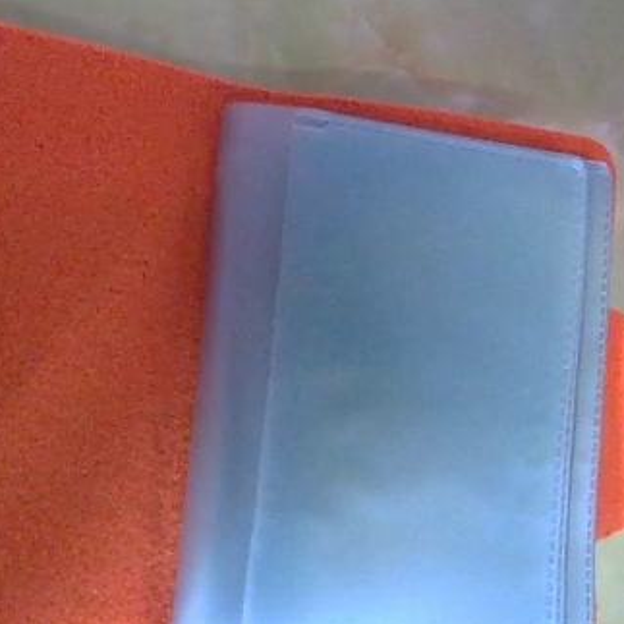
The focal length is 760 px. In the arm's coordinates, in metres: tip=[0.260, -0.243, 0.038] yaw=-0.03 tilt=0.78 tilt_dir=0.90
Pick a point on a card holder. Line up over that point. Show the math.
Card holder: pixel (393, 503)
Spot straight below the gripper: (223, 431)
Error right in the image ~ 0.026 m
Error up in the image ~ -0.012 m
Image right, in the arm's axes = (cos(yaw), sin(yaw)) = (cos(-0.03), sin(-0.03)) = (1.000, -0.030)
Image up, in the arm's axes = (-sin(yaw), cos(yaw)) = (0.030, 1.000)
Move = error right * image right + error up * image up = 0.026 * (1.000, -0.030) + (-0.012) * (0.030, 1.000) = (0.026, -0.013) m
Goal = tip + move = (0.260, -0.243) + (0.026, -0.013) = (0.286, -0.256) m
Distance to move = sqrt(0.026**2 + (-0.013)**2) = 0.029 m
Lined up already (within 0.02 m)? 0.029 >= 0.02, so no
